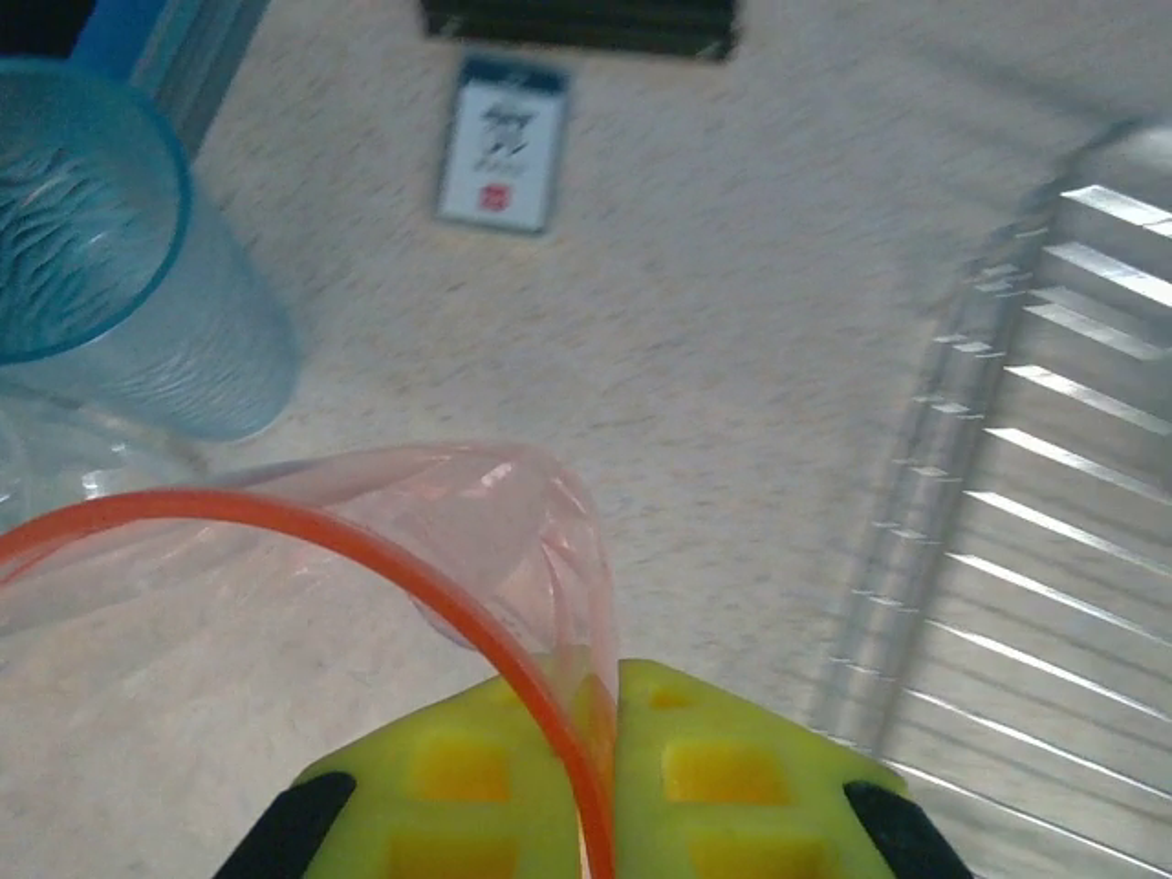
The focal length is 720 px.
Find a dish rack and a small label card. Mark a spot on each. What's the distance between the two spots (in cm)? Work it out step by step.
Dish rack: at (1046, 478), depth ≈ 33.6 cm
Small label card: at (502, 145), depth ≈ 32.5 cm
Gap in the image plane ≈ 29.9 cm
Depth gap = 33.6 - 32.5 = 1.1 cm
Straight-line distance = √(gap in the image plane² + depth gap²) = √(29.9² + 1.1²) = 29.9 cm
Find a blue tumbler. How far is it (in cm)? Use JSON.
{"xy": [110, 275], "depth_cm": 26.4}
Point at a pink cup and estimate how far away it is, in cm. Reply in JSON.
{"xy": [422, 531], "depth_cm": 30.0}
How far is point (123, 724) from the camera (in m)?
0.290
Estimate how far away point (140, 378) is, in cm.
20.2
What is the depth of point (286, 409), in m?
0.312
